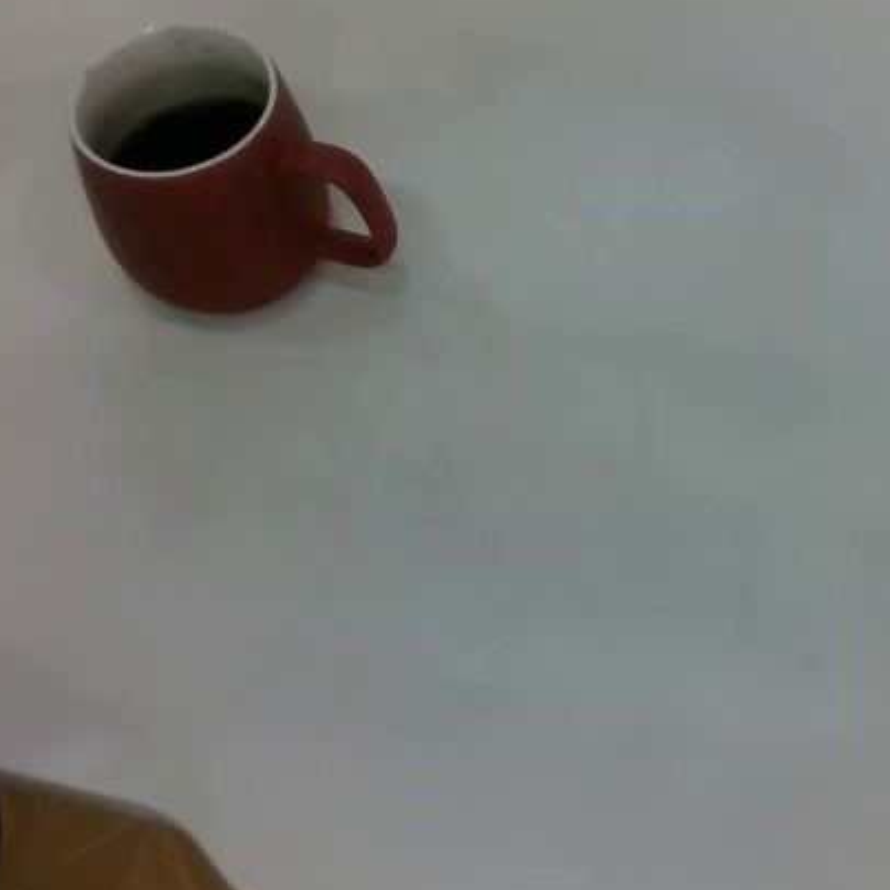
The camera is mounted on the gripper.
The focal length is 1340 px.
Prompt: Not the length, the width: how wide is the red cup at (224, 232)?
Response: 8.7cm

